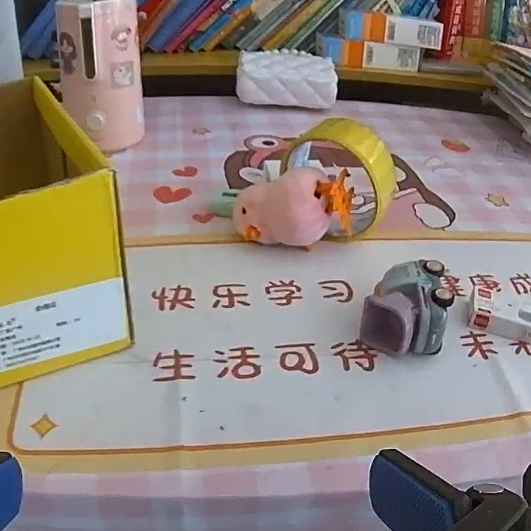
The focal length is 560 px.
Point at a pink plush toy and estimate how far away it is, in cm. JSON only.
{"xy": [293, 209], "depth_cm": 37.5}
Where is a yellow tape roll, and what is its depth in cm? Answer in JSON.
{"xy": [355, 137], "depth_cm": 37.6}
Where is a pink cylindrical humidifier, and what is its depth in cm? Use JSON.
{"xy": [98, 26], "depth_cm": 46.5}
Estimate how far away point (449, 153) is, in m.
0.568
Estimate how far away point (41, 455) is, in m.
0.272
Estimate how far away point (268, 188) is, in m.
0.387
